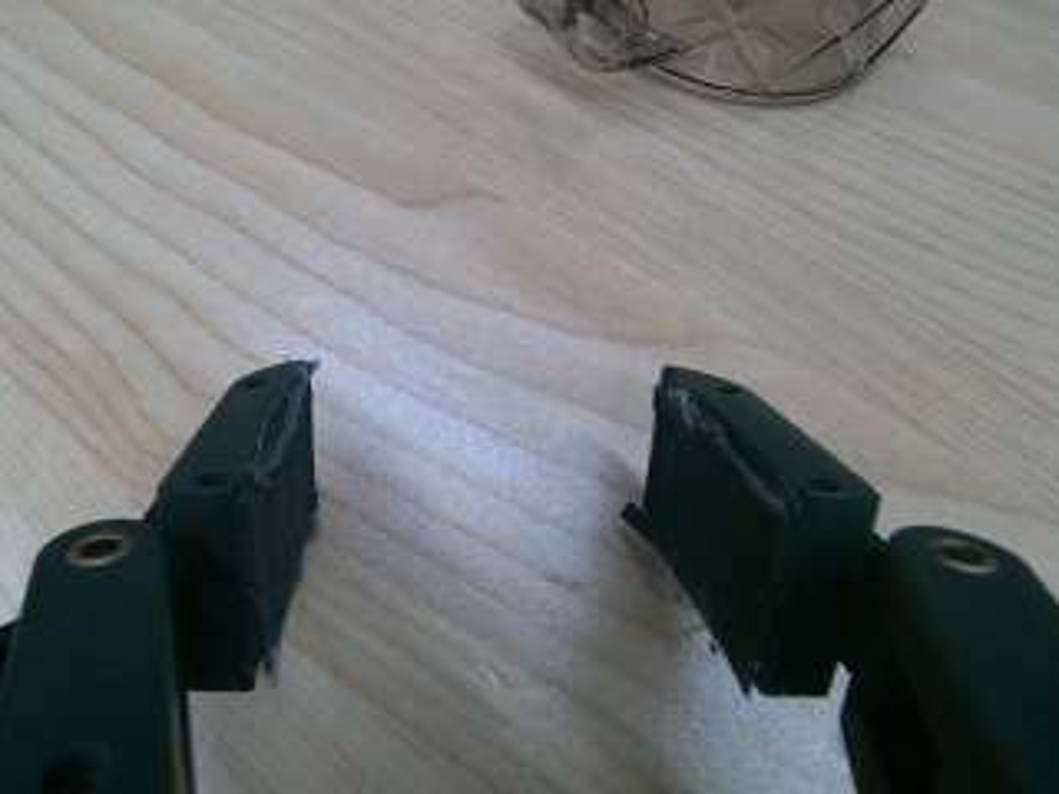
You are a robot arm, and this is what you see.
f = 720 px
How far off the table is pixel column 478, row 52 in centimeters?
0.0 cm
